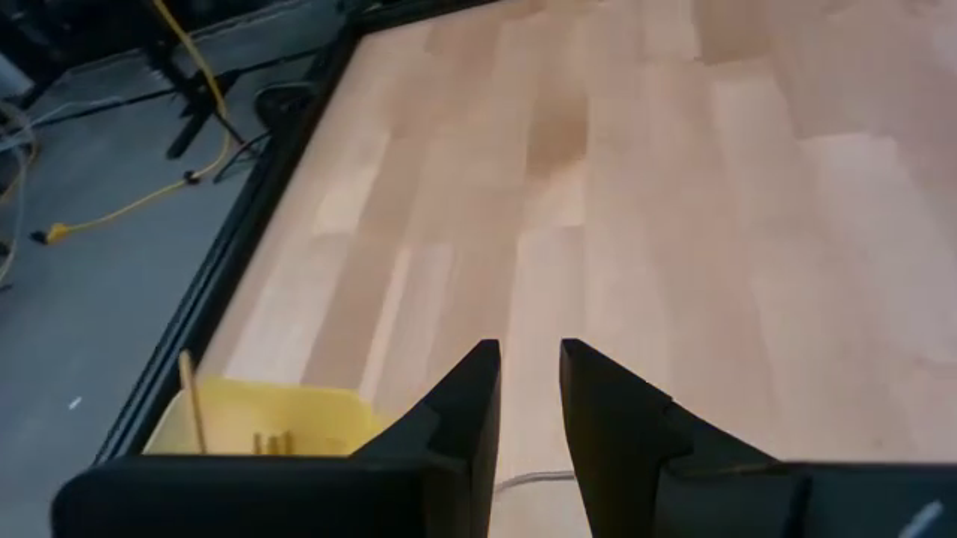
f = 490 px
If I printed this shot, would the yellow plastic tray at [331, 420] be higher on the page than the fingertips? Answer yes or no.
No.
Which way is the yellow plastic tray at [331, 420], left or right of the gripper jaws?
Left, that's it.
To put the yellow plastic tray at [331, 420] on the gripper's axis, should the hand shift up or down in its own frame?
You'd move down.
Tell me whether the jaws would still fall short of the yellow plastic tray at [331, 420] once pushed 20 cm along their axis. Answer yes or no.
no
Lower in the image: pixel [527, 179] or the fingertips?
In the image, the fingertips appear lower than pixel [527, 179].
